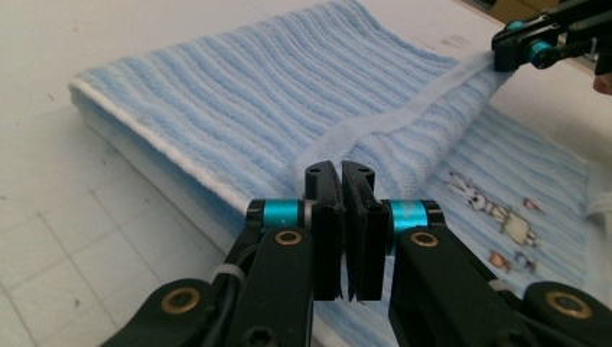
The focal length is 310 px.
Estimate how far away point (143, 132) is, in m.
0.13
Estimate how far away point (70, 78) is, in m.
0.18
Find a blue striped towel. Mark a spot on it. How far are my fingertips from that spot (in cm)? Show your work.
Where the fingertips would meet: pixel (332, 194), depth ~ 11.4 cm
Blue striped towel: pixel (292, 91), depth ~ 21.2 cm
Ahead = object depth - fingertip depth = 21.2 - 11.4 = 9.8 cm
Right of the fingertips ~ -1.9 cm
Down from the fingertips ~ -6.3 cm
Distance = sqrt(ahead**2 + right**2 + down**2) = sqrt(9.8**2 + (-1.9)**2 + (-6.3)**2) = 11.8 cm
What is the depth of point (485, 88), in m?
0.24
